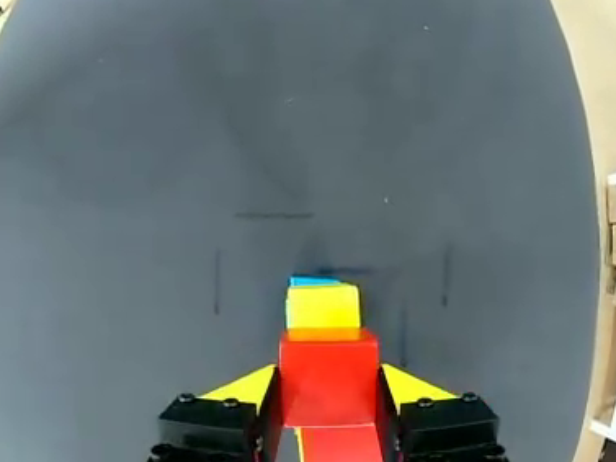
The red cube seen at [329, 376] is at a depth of 0.101 meters.
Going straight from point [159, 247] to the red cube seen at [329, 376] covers 0.172 meters.
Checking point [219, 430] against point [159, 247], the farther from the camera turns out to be point [159, 247].
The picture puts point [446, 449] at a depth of 0.065 meters.
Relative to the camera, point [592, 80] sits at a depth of 1.078 meters.
